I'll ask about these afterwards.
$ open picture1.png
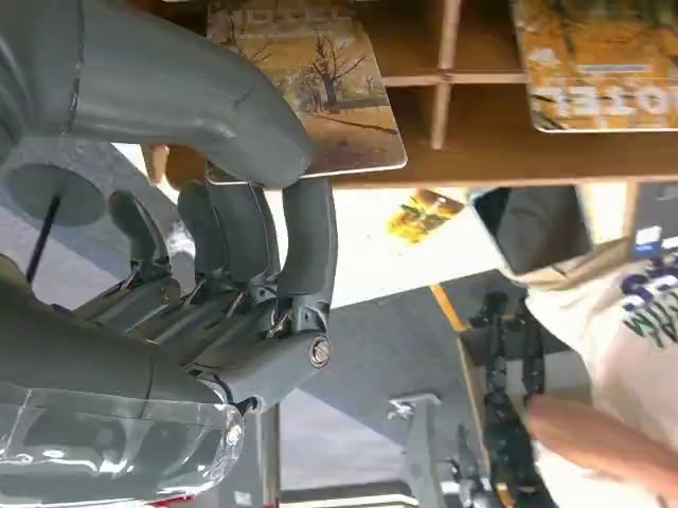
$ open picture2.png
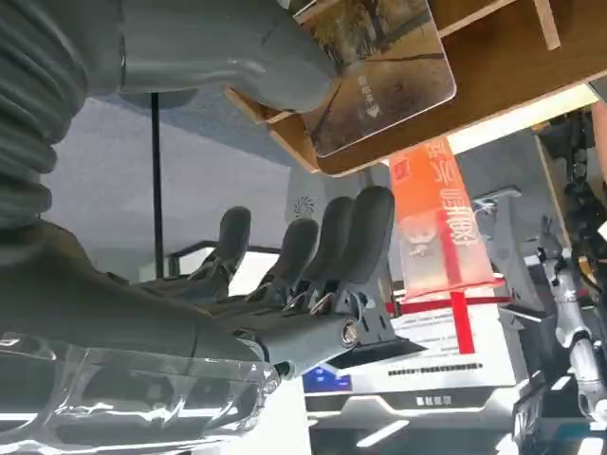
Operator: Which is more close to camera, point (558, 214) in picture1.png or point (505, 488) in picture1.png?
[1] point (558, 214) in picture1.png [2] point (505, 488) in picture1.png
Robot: 1
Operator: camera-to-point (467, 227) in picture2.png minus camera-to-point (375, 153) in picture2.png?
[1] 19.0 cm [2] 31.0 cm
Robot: 1
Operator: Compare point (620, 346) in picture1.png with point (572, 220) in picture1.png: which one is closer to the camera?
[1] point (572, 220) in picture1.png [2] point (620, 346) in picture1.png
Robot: 1
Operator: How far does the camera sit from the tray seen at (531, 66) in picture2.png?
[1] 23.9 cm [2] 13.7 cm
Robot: 2
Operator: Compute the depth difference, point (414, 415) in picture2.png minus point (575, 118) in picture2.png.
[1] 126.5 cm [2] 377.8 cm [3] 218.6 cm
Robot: 2
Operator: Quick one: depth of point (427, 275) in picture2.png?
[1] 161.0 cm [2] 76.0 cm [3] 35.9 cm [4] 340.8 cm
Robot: 3
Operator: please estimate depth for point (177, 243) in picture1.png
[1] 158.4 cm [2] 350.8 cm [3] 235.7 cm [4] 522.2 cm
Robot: 1
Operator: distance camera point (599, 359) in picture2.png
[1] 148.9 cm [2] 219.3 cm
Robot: 1
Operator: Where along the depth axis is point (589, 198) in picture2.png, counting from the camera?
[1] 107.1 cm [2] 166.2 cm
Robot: 2
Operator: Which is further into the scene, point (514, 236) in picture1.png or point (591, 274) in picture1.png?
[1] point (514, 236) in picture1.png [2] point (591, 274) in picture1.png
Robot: 2
